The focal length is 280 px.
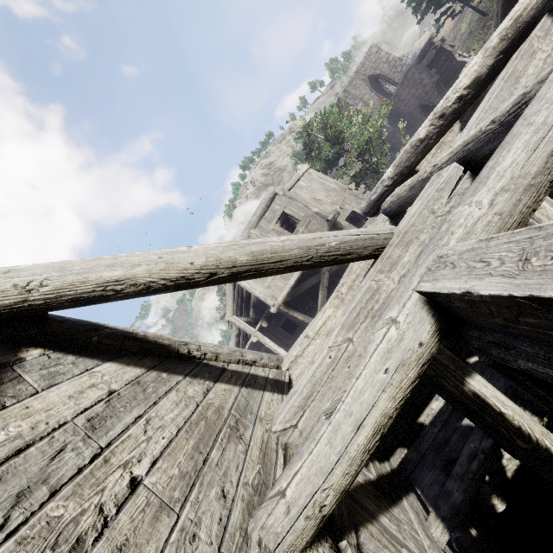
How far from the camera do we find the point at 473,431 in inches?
179

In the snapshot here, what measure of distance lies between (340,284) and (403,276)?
2.60 metres

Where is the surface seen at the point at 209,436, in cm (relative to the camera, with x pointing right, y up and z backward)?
(-68, -163, -280)

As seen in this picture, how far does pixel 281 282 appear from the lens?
494 inches

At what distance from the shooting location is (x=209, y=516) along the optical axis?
2043mm

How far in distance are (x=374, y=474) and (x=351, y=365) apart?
2634 mm

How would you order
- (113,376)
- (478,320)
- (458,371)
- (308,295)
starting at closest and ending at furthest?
(478,320), (113,376), (458,371), (308,295)

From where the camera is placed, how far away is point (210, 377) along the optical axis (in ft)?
12.8

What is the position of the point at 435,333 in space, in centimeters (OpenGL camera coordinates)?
(111, -40, -194)

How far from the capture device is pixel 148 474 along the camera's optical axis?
206cm

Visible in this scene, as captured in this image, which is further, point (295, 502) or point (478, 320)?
point (295, 502)

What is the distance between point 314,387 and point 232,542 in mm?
1788

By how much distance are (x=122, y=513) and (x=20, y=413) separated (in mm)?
1006

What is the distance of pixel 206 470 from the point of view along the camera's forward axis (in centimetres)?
240

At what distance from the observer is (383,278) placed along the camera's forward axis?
3477 millimetres

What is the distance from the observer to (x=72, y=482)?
5.69 ft

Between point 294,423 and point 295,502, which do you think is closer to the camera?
point 295,502

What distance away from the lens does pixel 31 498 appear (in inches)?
60.9

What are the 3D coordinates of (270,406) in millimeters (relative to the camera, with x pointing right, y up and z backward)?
(-96, -1935, -4113)

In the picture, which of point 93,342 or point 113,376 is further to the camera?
point 93,342

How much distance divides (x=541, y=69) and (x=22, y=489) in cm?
649

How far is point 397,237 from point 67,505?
12.6ft

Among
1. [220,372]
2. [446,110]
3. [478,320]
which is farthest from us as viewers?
[446,110]
